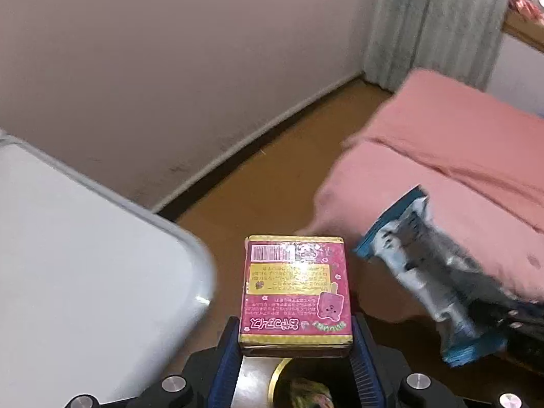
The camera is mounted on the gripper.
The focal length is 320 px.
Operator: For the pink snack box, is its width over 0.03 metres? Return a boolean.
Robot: True
